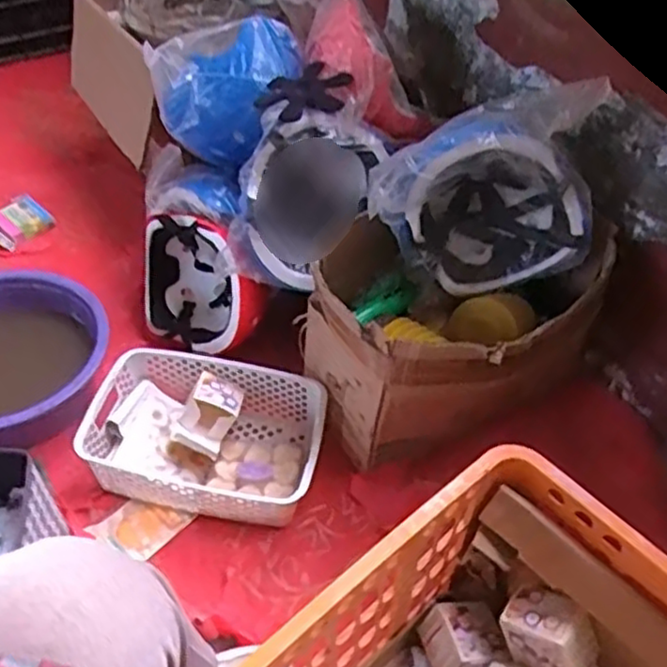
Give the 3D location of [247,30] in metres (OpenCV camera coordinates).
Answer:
(-0.113, -0.400, 0.908)

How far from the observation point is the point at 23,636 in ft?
1.06

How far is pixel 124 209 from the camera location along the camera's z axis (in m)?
1.28

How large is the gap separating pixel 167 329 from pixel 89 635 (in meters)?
0.77

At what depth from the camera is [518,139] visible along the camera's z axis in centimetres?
73.8

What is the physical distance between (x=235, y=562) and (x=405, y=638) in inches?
8.95

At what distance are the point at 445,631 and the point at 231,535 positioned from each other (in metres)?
0.30

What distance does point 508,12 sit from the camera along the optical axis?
2.978 feet

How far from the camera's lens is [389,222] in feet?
2.73

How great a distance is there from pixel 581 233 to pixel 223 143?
503 mm

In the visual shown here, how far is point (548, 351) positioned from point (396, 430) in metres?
0.22

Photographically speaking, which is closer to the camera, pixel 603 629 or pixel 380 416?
pixel 603 629

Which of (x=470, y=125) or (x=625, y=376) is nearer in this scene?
(x=470, y=125)

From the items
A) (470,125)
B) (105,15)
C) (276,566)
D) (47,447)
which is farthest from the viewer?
(105,15)

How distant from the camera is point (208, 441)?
93.3 cm

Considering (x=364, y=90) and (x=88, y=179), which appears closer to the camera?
(x=364, y=90)

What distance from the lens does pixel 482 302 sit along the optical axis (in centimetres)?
83.8

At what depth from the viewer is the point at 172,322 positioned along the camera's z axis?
3.518 ft

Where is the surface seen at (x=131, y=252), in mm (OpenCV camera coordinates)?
(-356, -143, 1208)

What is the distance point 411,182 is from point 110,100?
0.82 m

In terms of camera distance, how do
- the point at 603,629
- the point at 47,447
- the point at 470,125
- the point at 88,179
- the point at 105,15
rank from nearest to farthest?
1. the point at 603,629
2. the point at 470,125
3. the point at 47,447
4. the point at 105,15
5. the point at 88,179

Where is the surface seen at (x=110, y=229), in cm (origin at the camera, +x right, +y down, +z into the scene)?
(-41.1, -19.1, 126.8)

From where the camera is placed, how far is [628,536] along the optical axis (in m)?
0.59
